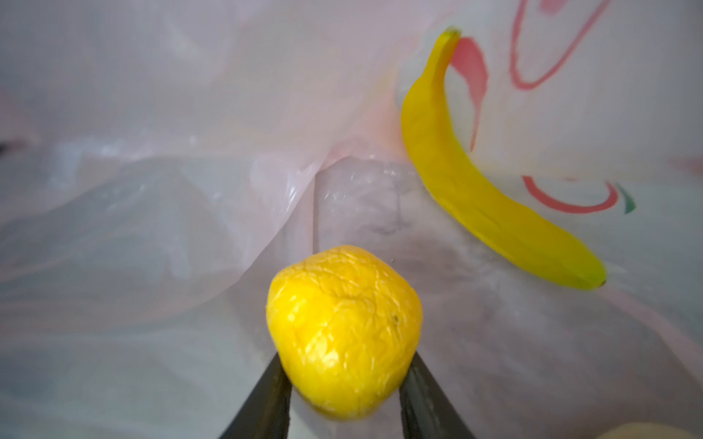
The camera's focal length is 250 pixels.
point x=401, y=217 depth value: 18.8 centimeters
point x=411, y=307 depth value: 7.9 centimeters
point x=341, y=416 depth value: 6.8 centimeters
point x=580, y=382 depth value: 14.4 centimeters
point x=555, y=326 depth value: 15.5 centimeters
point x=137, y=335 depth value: 18.2 centimeters
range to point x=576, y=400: 14.2 centimeters
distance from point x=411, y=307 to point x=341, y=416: 3.5 centimeters
